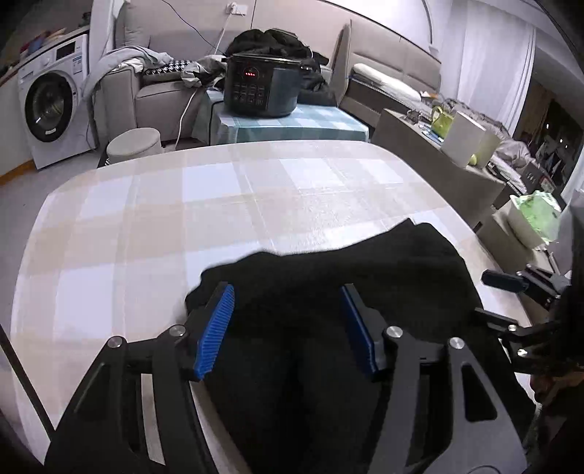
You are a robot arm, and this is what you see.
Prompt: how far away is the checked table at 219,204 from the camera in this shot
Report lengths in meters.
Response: Its depth is about 0.267 m.

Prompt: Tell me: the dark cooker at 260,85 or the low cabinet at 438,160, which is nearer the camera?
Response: The low cabinet, I think.

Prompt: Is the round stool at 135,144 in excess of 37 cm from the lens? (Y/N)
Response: Y

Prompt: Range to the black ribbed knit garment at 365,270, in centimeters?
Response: Approximately 21.2 cm.

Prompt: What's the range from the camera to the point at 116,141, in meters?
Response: Somewhere near 0.896 m.

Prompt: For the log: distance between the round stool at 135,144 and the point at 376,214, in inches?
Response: Roughly 45.2 in in a straight line.

